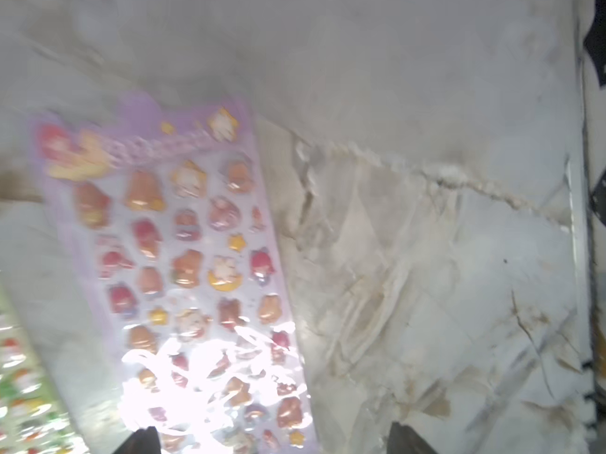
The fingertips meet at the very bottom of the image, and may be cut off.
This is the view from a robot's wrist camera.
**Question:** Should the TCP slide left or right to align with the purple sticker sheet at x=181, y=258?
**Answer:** left

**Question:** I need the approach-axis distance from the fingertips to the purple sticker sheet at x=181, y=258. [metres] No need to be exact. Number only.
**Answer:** 0.08

